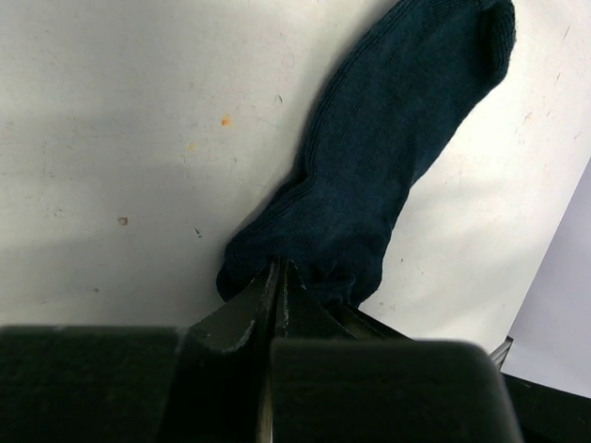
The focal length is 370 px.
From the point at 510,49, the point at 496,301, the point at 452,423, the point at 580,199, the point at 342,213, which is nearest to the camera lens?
the point at 452,423

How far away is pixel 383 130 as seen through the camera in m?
0.161

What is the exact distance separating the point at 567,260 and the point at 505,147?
0.383 m

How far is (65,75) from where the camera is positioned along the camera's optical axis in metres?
0.085

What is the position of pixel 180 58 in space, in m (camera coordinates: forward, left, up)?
(0.101, 0.032, 0.045)

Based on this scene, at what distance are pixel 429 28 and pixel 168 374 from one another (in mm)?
169

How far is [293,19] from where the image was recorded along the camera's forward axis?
12.0 cm

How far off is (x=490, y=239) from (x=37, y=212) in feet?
1.188

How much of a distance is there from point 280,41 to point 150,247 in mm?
79

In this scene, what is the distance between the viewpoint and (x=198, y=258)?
0.431 ft

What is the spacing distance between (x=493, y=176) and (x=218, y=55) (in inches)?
10.21

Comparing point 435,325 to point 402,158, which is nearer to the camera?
point 402,158

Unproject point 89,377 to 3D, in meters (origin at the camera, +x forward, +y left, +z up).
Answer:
(0.031, 0.018, -0.013)

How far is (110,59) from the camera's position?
0.090 metres

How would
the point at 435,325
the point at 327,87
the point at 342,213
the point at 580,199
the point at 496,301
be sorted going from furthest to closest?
the point at 580,199 > the point at 496,301 > the point at 435,325 > the point at 342,213 > the point at 327,87

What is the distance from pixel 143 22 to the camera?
9.2 centimetres

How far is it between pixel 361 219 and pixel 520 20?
0.167m

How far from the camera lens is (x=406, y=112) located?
16.5 centimetres

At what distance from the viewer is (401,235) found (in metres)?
0.226

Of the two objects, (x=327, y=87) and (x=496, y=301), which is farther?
(x=496, y=301)

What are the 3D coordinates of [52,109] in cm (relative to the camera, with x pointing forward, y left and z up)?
(8.6, 5.8, 2.7)

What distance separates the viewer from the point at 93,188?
9.9cm

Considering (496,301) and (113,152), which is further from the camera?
(496,301)
